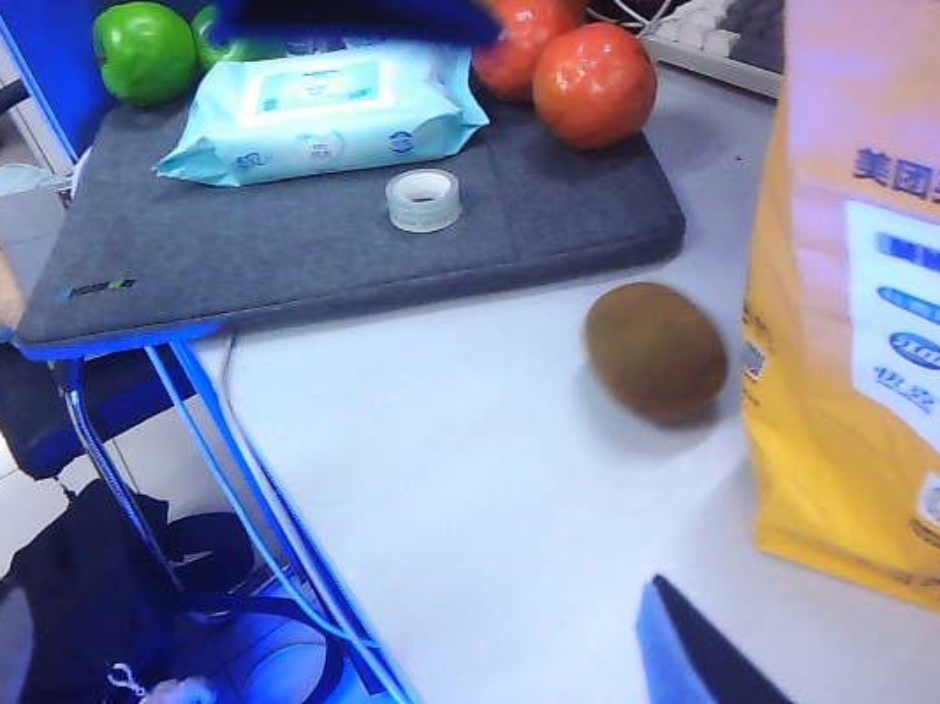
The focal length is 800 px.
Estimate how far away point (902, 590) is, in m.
0.30
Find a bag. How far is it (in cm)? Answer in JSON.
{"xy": [875, 264], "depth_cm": 20.2}
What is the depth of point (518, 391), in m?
0.42
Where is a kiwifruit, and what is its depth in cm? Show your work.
Position in the image: (655, 354)
Opposite edges: (583, 329), (725, 376)
Size in the image = √((725 − 583)² + (376 − 329)²) = 150 px
Real size ≈ 6.8 cm
Depth = focal length × real size / size in the image = 800 × 6.8 / 150 = 36.3 cm
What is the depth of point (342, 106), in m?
0.56
